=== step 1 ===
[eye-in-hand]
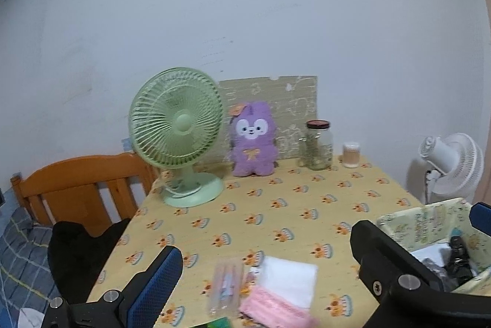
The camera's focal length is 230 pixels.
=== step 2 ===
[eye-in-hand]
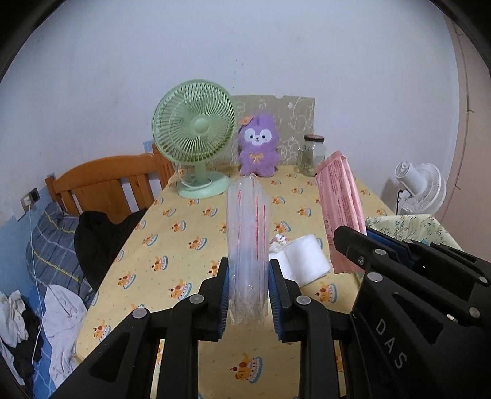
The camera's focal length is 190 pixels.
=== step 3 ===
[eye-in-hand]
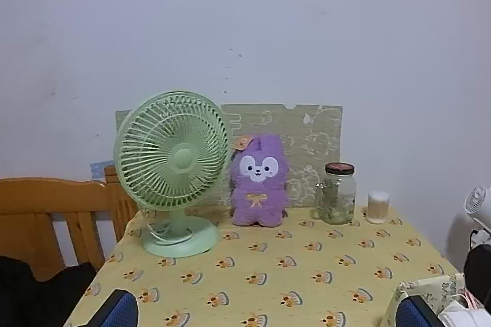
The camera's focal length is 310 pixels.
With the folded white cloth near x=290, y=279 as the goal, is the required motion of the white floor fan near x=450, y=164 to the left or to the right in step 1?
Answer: Left
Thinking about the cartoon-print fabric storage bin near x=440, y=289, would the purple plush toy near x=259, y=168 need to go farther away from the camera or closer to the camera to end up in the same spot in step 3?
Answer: Closer
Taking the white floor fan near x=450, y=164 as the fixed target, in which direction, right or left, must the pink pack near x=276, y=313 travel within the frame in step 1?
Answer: Right
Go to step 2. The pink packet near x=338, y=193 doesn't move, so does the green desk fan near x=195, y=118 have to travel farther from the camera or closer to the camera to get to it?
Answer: Closer
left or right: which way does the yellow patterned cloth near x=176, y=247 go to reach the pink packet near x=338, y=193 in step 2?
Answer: Right
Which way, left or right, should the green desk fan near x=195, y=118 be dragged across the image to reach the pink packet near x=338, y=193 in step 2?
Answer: Right
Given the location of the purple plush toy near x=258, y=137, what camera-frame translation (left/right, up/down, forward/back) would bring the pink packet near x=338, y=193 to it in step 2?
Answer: 33 millimeters left, 238 millimeters up and 462 millimeters forward
